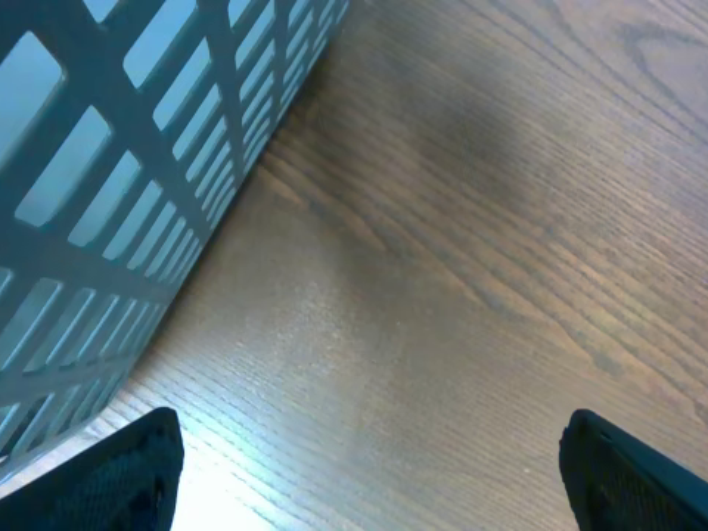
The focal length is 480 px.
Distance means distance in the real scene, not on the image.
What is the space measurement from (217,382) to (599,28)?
0.386 m

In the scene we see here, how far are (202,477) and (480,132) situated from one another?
0.292m

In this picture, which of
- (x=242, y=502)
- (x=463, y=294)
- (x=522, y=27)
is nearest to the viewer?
(x=242, y=502)

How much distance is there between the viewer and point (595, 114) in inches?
13.98

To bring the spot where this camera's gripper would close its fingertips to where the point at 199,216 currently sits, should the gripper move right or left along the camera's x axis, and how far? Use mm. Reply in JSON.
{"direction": "left", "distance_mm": 76}

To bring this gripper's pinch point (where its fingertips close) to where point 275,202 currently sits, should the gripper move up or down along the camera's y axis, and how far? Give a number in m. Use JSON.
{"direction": "up", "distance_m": 0.075}

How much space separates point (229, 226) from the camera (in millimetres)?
314

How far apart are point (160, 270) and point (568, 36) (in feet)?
1.131

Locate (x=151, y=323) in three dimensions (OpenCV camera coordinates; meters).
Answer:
(-0.108, 0.031, 0.258)

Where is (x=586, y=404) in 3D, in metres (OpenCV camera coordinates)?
(0.156, 0.094, 0.315)

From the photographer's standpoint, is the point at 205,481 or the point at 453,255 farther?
the point at 453,255

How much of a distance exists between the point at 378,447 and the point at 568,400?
13.1cm

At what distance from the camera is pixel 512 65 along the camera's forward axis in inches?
13.98

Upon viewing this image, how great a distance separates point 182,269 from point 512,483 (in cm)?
24.1

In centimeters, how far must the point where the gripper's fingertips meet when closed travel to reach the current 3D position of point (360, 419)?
21.4

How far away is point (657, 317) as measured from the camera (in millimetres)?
331

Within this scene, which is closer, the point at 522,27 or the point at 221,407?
the point at 221,407

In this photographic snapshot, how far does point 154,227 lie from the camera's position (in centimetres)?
17.8

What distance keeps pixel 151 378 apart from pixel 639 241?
1.130 feet

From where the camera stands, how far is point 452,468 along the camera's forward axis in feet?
0.985

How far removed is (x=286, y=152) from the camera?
32.6 centimetres

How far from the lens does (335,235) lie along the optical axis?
31.9cm

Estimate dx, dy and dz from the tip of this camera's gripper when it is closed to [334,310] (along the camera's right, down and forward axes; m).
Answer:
(-0.015, -0.005, 0.215)

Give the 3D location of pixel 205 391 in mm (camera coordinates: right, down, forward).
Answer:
(-90, 77, 295)

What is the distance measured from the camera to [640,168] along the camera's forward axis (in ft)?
1.151

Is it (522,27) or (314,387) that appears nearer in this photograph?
(314,387)

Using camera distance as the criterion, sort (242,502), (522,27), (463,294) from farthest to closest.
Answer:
(522,27) > (463,294) > (242,502)
